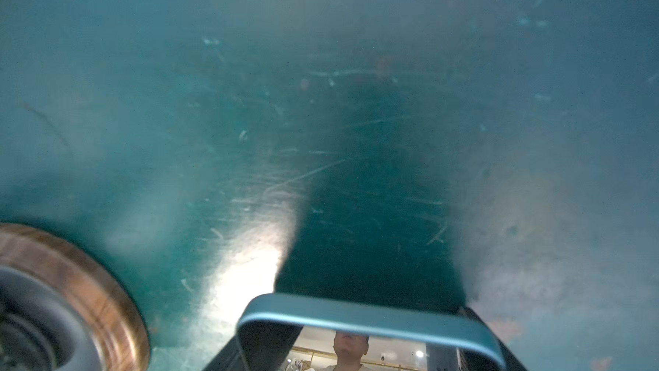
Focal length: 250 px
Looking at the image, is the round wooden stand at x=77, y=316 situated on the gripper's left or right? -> left
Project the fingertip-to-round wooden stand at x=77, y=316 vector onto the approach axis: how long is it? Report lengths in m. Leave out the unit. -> 0.006
